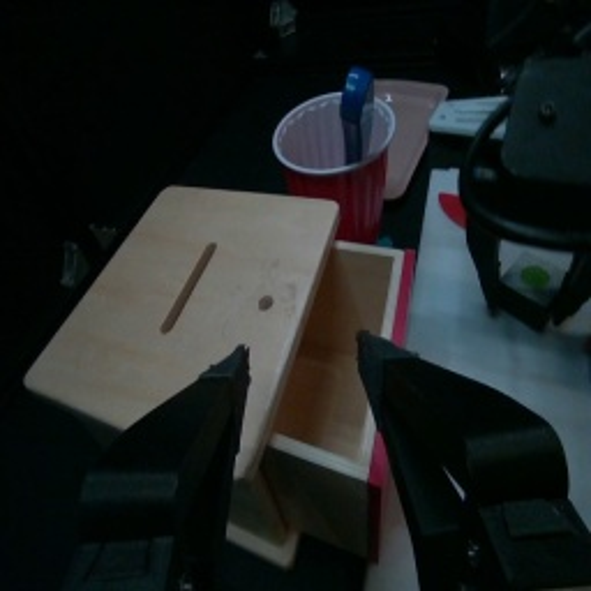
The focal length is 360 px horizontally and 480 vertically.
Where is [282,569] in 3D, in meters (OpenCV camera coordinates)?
(-0.007, 0.115, 0.203)

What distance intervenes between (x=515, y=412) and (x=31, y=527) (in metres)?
0.306

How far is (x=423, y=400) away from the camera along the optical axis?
9.1cm

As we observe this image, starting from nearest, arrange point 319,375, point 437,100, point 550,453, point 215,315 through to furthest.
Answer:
point 550,453 → point 215,315 → point 319,375 → point 437,100

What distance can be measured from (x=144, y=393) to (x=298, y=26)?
0.670m

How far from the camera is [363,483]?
0.140 m

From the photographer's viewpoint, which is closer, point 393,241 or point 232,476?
point 232,476

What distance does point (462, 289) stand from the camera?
0.281m

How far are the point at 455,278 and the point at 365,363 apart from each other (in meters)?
0.186

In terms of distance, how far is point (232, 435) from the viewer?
12.0cm

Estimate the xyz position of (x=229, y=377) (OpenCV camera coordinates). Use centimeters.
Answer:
(-2.1, 1.8, 11.5)

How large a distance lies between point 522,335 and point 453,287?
0.182 feet

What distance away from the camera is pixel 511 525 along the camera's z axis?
0.068m

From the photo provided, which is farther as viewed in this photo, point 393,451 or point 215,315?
point 215,315

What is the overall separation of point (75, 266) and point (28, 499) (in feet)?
0.558

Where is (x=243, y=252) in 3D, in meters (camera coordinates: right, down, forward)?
(-0.030, -0.021, 0.207)

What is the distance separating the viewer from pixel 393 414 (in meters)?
0.121

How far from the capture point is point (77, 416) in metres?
0.180

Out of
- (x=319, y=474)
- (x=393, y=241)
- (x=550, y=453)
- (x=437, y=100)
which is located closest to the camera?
(x=550, y=453)

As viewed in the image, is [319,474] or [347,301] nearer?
[319,474]

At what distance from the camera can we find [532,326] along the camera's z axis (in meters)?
0.251

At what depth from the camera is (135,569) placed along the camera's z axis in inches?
2.62

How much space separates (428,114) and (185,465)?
443mm
